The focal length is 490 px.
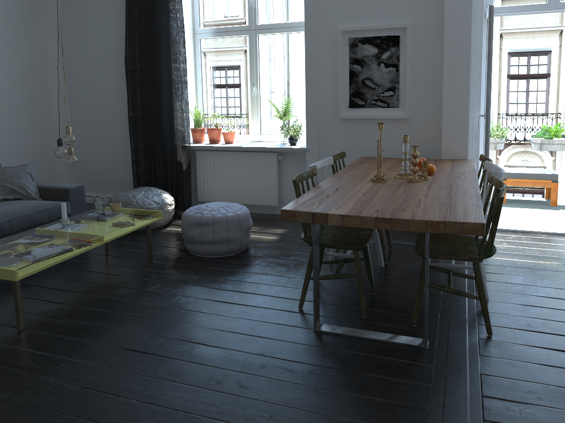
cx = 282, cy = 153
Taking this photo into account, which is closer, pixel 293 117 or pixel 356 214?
pixel 356 214

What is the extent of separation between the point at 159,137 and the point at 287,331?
3346 mm

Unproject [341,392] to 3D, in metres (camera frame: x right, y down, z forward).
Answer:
(0.27, 1.07, 2.18)

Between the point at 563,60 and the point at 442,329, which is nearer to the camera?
the point at 442,329

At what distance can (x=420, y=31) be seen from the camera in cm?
454

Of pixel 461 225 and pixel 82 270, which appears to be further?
pixel 82 270

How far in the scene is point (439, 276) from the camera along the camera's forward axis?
351 centimetres

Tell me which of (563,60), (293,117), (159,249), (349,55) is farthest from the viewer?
(563,60)

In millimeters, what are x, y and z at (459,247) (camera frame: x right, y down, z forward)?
(1014, 534, 2777)

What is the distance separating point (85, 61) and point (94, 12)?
0.60m

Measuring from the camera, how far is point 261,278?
3.52 m

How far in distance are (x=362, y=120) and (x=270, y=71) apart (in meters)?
1.37

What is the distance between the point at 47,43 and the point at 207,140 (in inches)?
86.2

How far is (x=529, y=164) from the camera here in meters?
11.9

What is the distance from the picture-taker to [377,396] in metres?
2.14

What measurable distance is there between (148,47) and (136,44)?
14cm

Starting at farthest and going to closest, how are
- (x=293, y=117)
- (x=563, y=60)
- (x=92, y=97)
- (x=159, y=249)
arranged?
(x=563, y=60), (x=92, y=97), (x=293, y=117), (x=159, y=249)

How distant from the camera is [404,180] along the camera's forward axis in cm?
339

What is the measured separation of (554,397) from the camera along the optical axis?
2105 millimetres

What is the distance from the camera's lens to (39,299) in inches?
128

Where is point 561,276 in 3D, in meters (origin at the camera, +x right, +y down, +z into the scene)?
(1.99, 0.88, 3.46)

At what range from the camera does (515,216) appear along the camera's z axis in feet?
16.2

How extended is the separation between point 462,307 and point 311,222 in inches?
47.1
